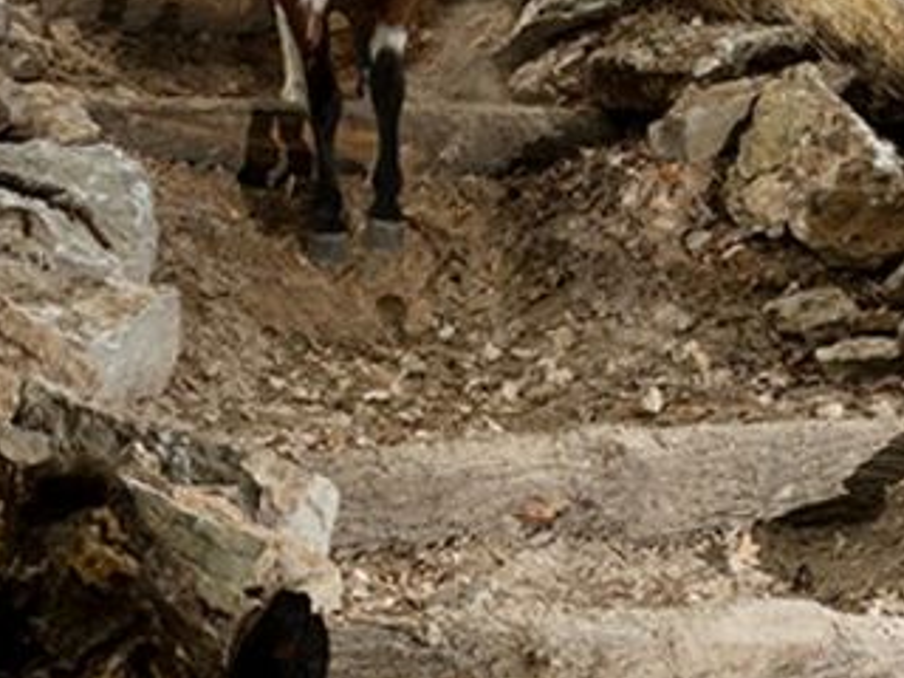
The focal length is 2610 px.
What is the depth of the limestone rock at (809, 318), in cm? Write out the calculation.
Edge pixels: (772, 327), (856, 301)
True size: about 29.1 cm
Apparent size = sqrt((856 - 772)^2 + (327 - 301)^2) = 88 px
Depth = focal length * true size / apparent size = 2610 * 29.1 / 88 = 863.1 cm
